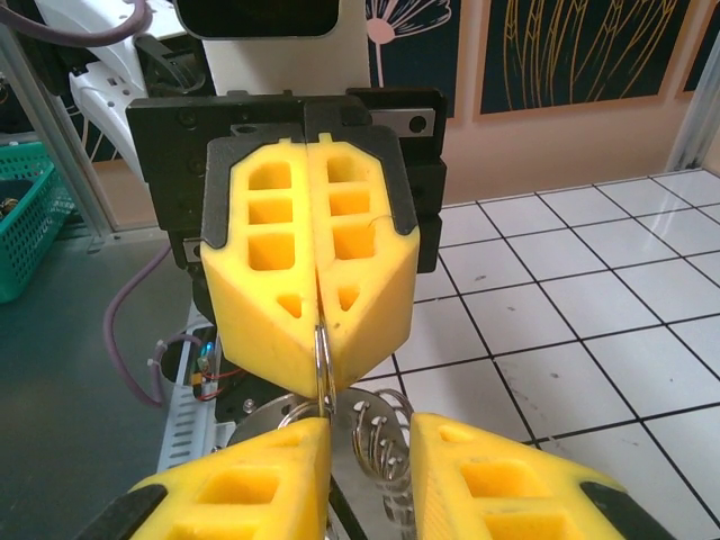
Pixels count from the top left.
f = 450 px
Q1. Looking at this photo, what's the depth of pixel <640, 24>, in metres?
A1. About 0.660 metres.

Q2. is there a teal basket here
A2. Yes.

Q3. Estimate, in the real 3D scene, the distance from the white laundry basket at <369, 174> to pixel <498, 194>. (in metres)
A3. No white laundry basket in view.

